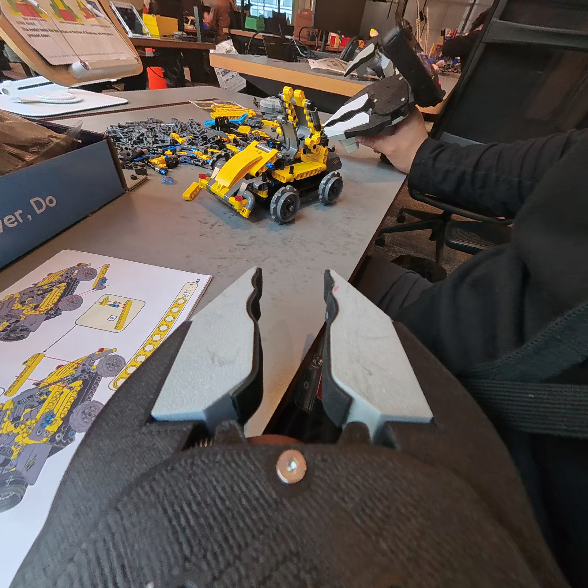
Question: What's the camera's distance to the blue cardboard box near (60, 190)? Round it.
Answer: 8 inches

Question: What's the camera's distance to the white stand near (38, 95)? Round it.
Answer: 19 inches

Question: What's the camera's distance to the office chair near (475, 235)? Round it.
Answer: 15 inches

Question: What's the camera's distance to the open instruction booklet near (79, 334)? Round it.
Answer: 6 inches

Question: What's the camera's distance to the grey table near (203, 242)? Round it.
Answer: 9 inches

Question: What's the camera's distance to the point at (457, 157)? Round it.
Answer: 15 inches

